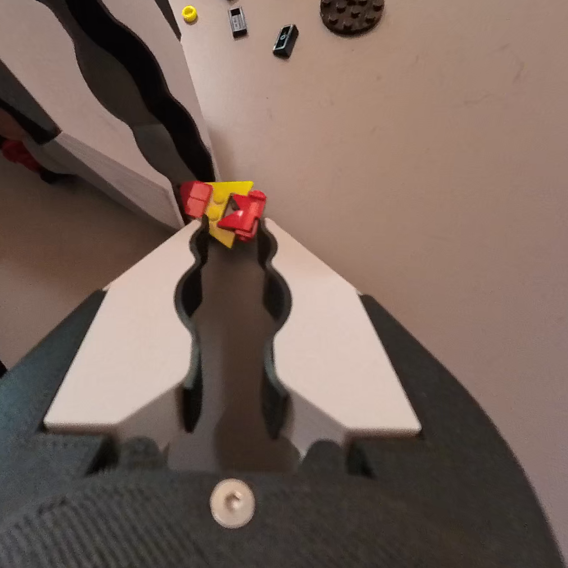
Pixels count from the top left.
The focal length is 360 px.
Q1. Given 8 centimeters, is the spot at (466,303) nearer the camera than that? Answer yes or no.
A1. no

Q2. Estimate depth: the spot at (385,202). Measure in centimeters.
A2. 17.1 centimeters

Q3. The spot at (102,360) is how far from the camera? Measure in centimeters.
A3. 7.2 centimeters

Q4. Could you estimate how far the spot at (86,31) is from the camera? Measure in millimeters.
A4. 117 millimeters

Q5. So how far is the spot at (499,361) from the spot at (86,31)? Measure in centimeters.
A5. 20.4 centimeters

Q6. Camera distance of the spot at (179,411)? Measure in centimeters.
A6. 7.1 centimeters

